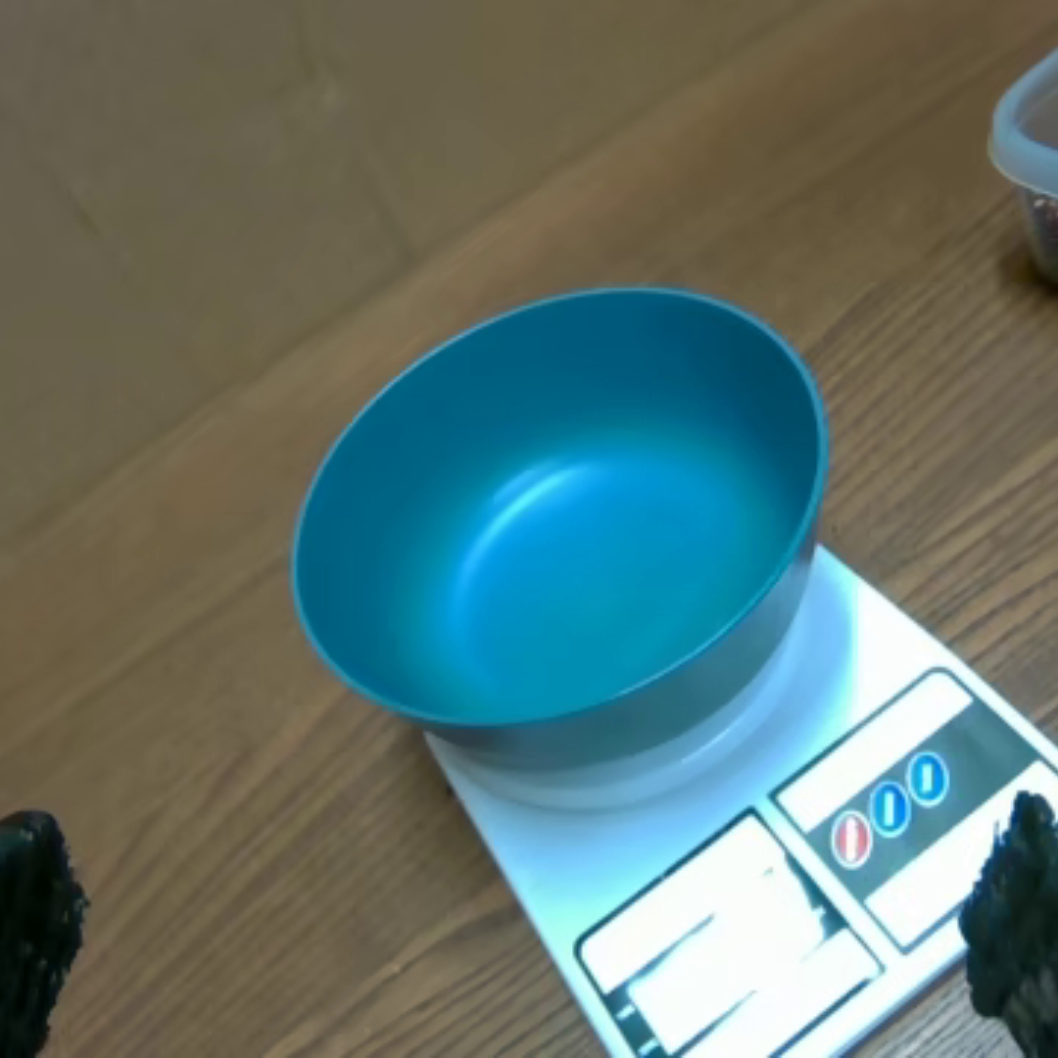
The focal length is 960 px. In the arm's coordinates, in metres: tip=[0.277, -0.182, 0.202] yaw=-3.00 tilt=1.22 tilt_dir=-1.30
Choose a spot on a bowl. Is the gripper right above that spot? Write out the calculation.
Bowl: pixel (556, 539)
Going straight down, the gripper lands: below the image
Error right in the image ≈ -0.050 m
Error up in the image ≈ 0.199 m
Image right, in the arm's axes = (cos(yaw), sin(yaw)) = (cos(-3.00), sin(-3.00)) = (-0.990, -0.141)
Image up, in the arm's axes = (-sin(yaw), cos(yaw)) = (0.141, -0.990)
Move = error right × image right + error up × image up = -0.050 × (-0.990, -0.141) + 0.199 × (0.141, -0.990) = (0.078, -0.190) m
New position = tip + move = (0.277, -0.182) + (0.078, -0.190) = (0.355, -0.372) m
Length of the move = √(0.078² + (-0.190)²) = 0.205 m
Lined up (within 0.02 m)? 0.205 ≥ 0.02, so no
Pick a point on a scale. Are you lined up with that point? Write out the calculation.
Scale: pixel (739, 868)
Going straight down, the gripper lands: below the image
Error right in the image ≈ -0.002 m
Error up in the image ≈ 0.076 m
Image right, in the arm's axes = (cos(yaw), sin(yaw)) = (cos(-3.00), sin(-3.00)) = (-0.990, -0.141)
Image up, in the arm's axes = (-sin(yaw), cos(yaw)) = (0.141, -0.990)
Move = error right × image right + error up × image up = -0.002 × (-0.990, -0.141) + 0.076 × (0.141, -0.990) = (0.013, -0.075) m
New position = tip + move = (0.277, -0.182) + (0.013, -0.075) = (0.290, -0.257) m
Length of the move = √(0.013² + (-0.075)²) = 0.076 m
Lined up (within 0.02 m)? 0.076 ≥ 0.02, so no
